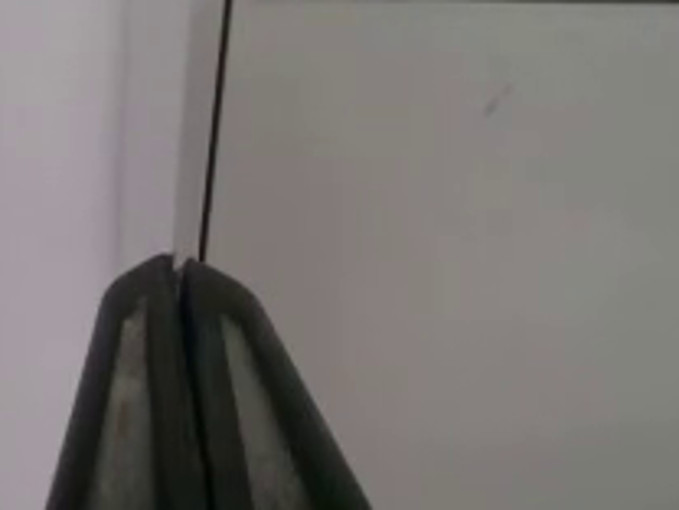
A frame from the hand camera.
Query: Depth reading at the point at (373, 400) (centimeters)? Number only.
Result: 32.4
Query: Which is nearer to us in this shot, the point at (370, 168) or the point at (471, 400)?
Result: point at (370, 168)
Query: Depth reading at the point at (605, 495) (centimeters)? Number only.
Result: 37.8
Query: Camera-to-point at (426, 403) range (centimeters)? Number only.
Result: 33.0
